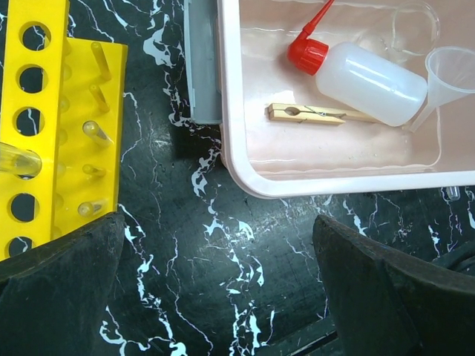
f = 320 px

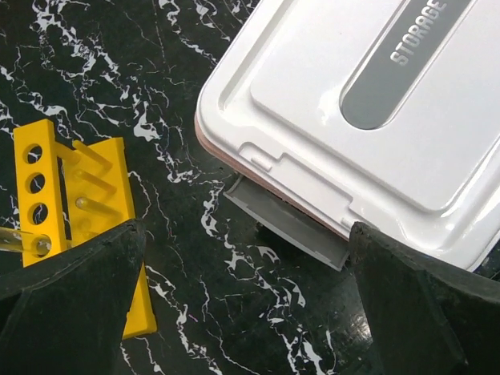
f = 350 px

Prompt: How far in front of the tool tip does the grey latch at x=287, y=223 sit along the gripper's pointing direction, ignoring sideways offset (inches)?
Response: 2.4

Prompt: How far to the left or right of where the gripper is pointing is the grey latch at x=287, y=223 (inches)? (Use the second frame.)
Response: right by 1.1

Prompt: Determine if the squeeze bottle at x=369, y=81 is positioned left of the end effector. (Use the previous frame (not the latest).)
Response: No.

